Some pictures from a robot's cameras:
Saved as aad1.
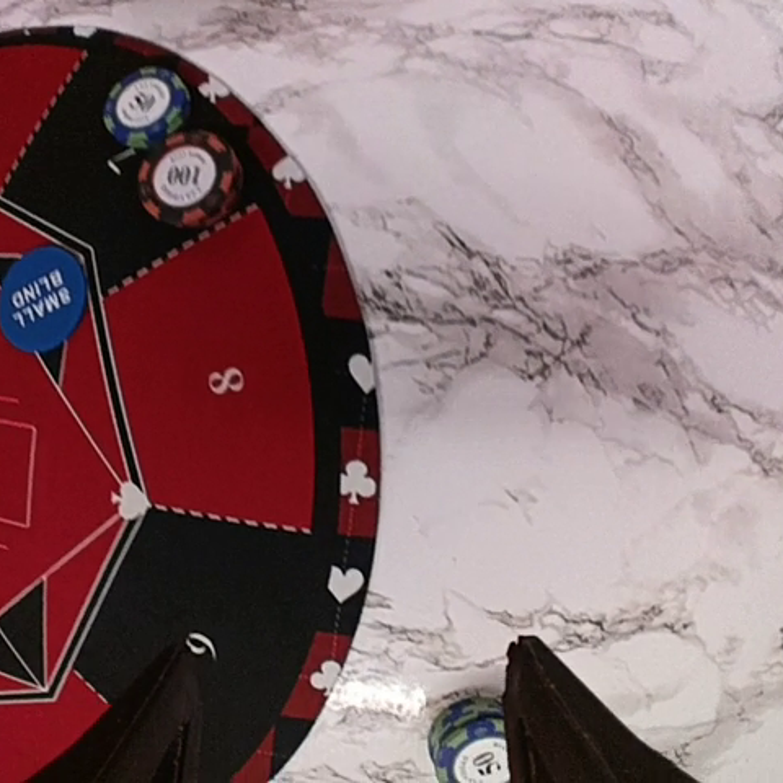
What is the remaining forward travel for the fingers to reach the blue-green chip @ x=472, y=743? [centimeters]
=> 4.3 cm
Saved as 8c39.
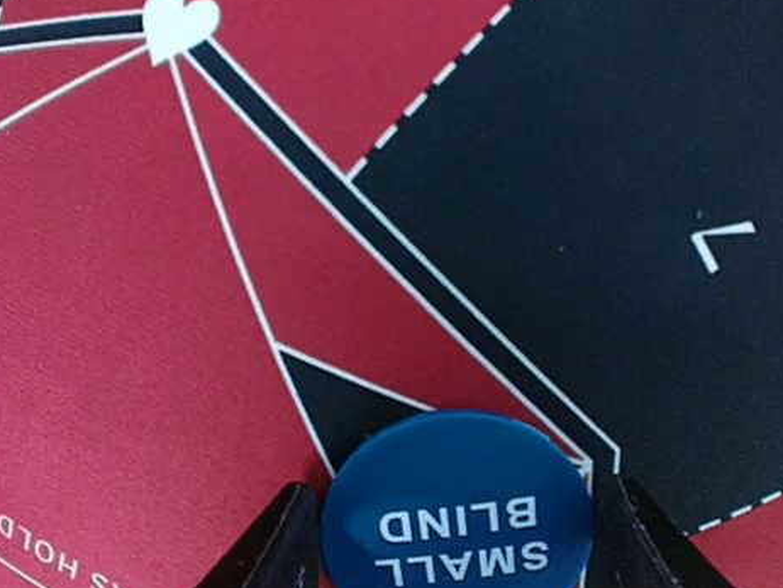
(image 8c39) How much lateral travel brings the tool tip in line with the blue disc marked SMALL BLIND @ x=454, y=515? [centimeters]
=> 0.1 cm left
